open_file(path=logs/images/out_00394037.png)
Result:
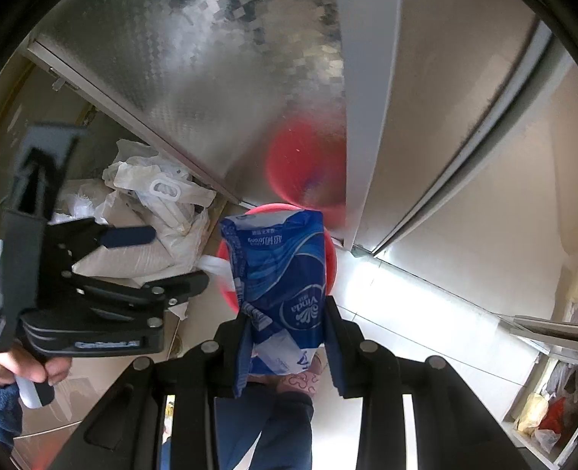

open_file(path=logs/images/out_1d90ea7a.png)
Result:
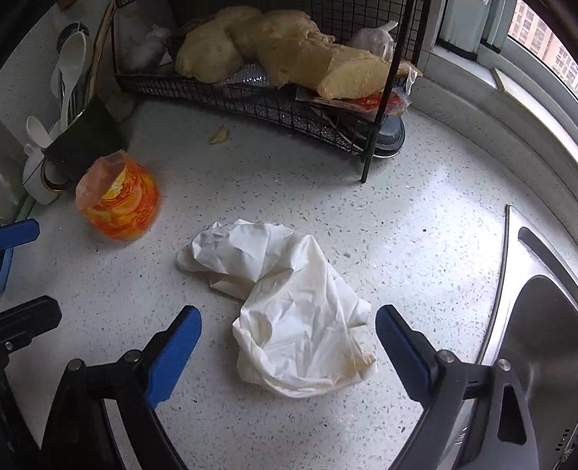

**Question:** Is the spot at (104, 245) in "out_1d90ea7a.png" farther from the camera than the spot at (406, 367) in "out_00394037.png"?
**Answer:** yes

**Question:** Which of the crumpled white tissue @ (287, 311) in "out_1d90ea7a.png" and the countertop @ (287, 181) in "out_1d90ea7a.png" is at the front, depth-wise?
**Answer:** crumpled white tissue

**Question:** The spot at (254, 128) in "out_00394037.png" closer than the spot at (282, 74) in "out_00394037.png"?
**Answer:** no

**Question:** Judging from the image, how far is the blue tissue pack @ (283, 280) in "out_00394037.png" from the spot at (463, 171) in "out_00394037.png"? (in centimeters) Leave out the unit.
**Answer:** 11.4

